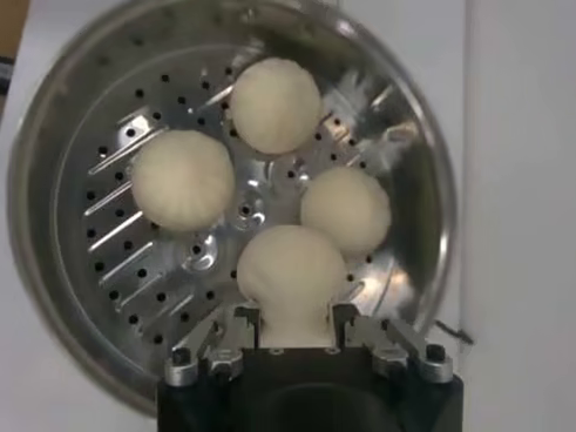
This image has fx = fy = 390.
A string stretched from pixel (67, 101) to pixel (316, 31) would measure 0.188 m.
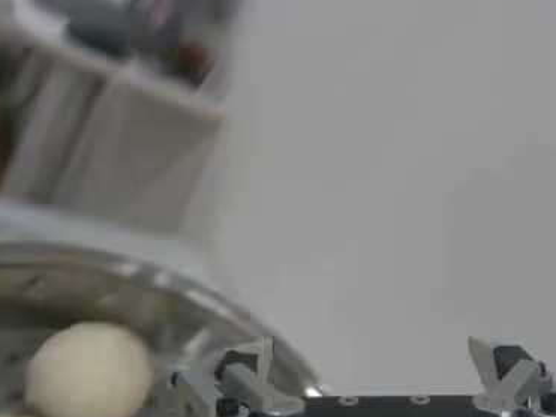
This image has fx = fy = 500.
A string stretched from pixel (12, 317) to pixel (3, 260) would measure 0.054 m.
